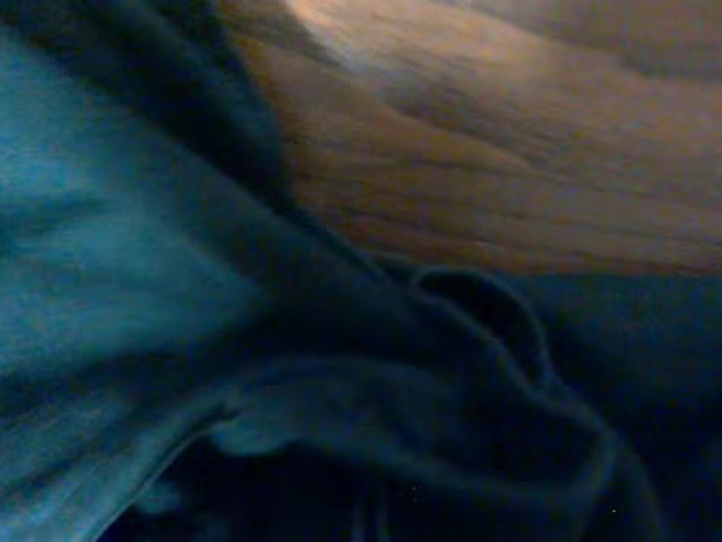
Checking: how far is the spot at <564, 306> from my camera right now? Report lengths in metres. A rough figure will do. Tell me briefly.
Around 0.10 m.

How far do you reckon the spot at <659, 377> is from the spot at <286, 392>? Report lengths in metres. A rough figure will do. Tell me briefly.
Best guess: 0.08 m.

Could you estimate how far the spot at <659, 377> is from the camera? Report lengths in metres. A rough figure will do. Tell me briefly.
I'd say 0.10 m.

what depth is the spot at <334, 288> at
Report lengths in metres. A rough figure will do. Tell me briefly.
I'd say 0.10 m.

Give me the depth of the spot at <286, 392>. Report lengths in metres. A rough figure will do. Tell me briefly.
Roughly 0.10 m from the viewpoint.

